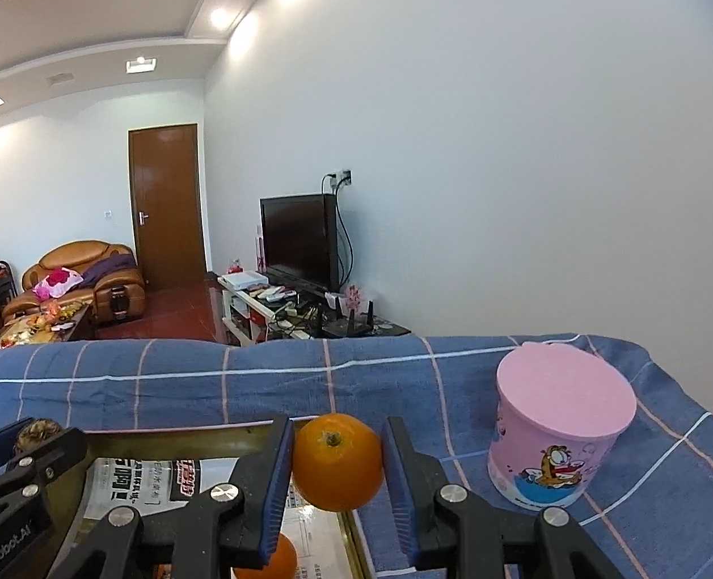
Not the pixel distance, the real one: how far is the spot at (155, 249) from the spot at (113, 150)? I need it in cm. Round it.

141 cm.

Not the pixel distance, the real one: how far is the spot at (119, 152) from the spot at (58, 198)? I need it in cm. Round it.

92 cm.

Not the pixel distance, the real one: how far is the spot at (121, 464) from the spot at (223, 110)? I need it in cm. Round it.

368 cm.

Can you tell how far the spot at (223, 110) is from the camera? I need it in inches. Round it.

121 in.

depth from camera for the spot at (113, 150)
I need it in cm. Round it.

320 cm.

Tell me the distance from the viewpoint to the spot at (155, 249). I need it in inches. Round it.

148 in.

